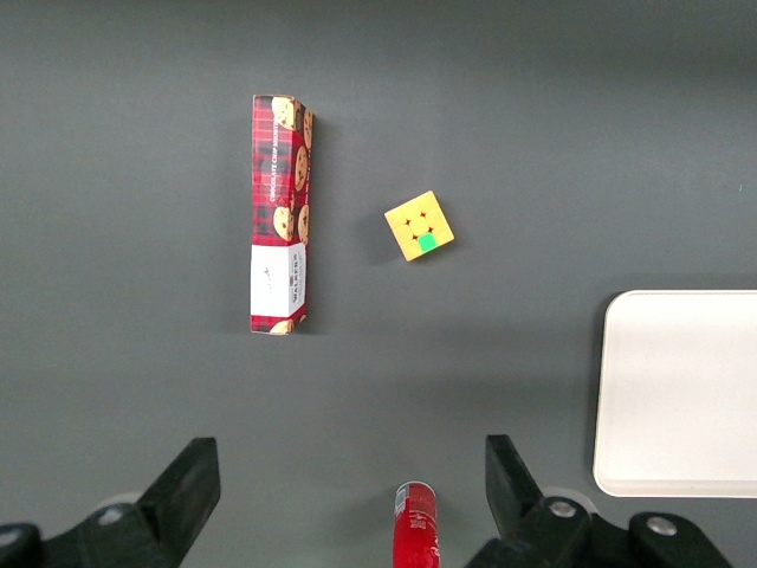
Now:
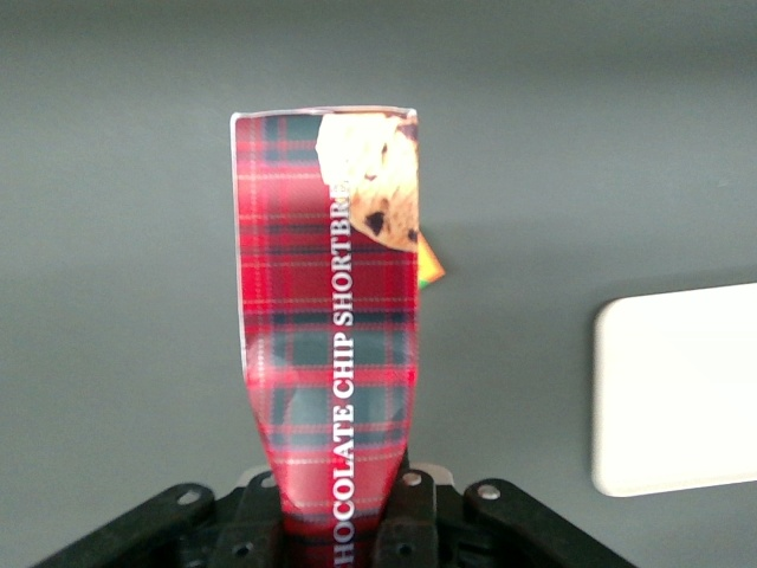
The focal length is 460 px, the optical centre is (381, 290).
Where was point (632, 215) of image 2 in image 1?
[646, 210]
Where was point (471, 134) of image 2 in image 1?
[494, 116]
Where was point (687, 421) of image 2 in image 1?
[690, 428]
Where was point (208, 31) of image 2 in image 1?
out of view
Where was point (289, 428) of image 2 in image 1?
moved
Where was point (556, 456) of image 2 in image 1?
[551, 445]
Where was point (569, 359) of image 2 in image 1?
[572, 347]
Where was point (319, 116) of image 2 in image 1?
moved
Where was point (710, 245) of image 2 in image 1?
[724, 248]
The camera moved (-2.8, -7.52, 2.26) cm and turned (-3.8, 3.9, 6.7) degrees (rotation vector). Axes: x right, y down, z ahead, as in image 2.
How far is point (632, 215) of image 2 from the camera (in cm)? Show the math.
In image 1: (646, 210)
Lens distortion: small
Without the rotation = (646, 210) rotated by (3.8, -3.9, -6.7) degrees = (597, 153)
Disparity in y = 153 − 215 = -62 px
Pixels from centre = 153 − 290 = -137 px
Depth = (focal length × move down − pixels from centre × move ahead) ÷ disparity = (460 × (-7.52) − (-137) × 2.26) ÷ (-62) = (-3459.2 − (-309.62)) ÷ (-62) = -3149.58 ÷ (-62) = 50.8 cm
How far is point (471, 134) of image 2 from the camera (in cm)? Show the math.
In image 1: (494, 116)
Lens distortion: small
Without the rotation = (494, 116) rotated by (3.8, -3.9, -6.7) degrees = (441, 72)
Disparity in y = 72 − 134 = -62 px
Pixels from centre = 72 − 290 = -218 px
Depth = (focal length × move down − pixels from centre × move ahead) ÷ disparity = (460 × (-7.52) − (-218) × 2.26) ÷ (-62) = (-3459.2 − (-492.68)) ÷ (-62) = -2966.52 ÷ (-62) = 47.8 cm
